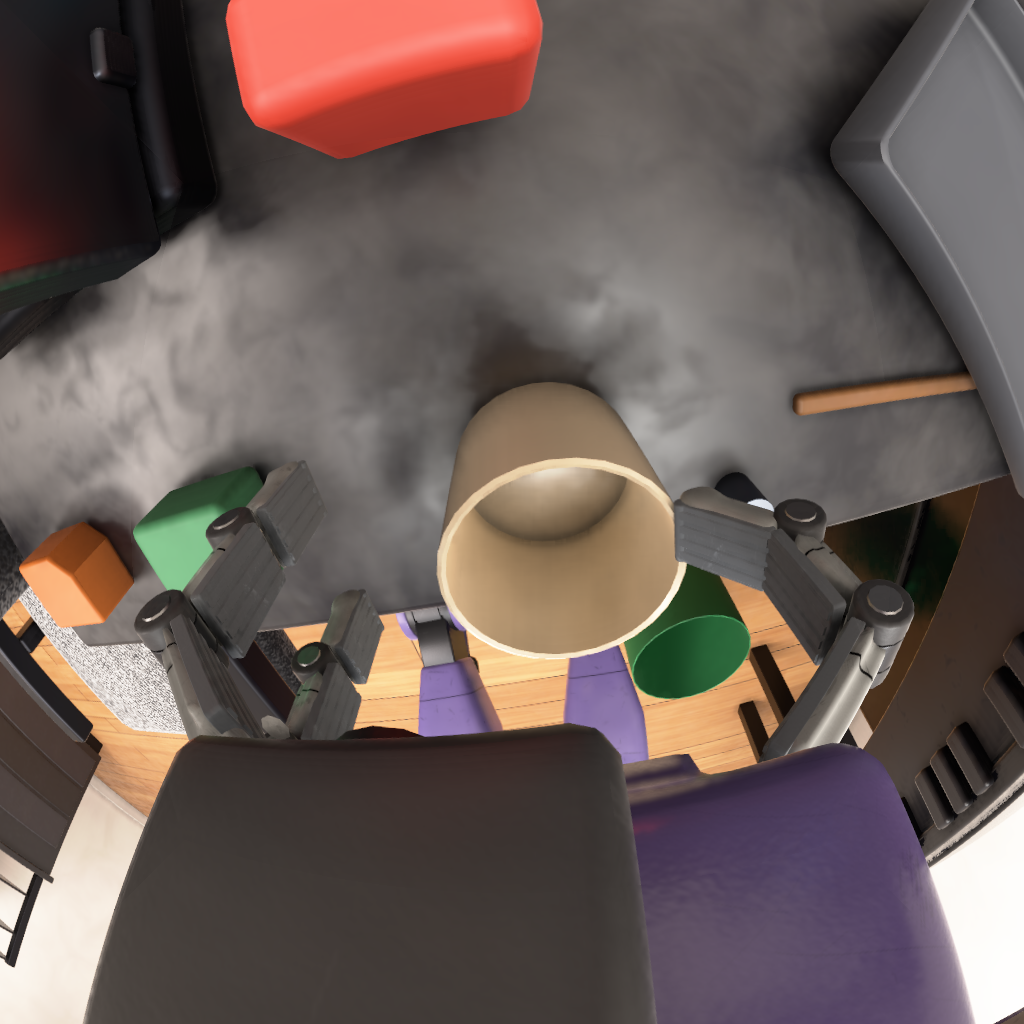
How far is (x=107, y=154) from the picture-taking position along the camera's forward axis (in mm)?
80

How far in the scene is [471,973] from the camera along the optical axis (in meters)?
0.01

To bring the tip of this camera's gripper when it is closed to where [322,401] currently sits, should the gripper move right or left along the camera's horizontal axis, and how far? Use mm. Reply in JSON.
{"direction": "left", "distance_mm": 81}

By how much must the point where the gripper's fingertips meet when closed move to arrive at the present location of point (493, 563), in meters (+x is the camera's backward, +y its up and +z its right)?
(-0.038, -0.016, -0.010)

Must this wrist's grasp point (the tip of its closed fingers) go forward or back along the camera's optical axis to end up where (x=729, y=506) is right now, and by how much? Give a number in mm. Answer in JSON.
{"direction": "back", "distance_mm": 35}

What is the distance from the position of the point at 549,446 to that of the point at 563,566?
0.274ft

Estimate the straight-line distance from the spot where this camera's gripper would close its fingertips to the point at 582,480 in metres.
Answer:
0.06

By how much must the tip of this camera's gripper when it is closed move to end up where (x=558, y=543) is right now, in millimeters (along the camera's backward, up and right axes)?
(-62, -10, 18)

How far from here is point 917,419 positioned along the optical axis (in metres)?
0.19

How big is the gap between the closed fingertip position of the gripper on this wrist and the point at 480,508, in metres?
0.06

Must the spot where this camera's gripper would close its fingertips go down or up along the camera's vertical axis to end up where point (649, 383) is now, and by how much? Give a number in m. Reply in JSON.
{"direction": "up", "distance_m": 0.056}

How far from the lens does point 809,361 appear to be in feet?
0.58

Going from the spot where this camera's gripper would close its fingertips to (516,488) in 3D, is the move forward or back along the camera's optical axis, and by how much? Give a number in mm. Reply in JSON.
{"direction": "forward", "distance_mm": 50}

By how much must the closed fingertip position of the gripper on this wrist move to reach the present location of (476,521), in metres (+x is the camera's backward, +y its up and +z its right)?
(-0.050, 0.000, -0.018)

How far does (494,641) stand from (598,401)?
95mm

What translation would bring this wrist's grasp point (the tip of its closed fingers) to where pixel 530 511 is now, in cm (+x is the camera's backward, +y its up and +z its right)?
(-5.6, 0.4, 0.5)

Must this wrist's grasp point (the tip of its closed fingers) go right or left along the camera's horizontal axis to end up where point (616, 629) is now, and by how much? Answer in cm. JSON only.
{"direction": "right", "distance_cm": 3.3}

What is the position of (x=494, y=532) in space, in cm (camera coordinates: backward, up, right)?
(-21.1, -0.9, -0.8)

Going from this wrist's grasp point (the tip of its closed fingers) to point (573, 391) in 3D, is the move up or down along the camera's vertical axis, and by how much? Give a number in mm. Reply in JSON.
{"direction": "up", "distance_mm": 48}
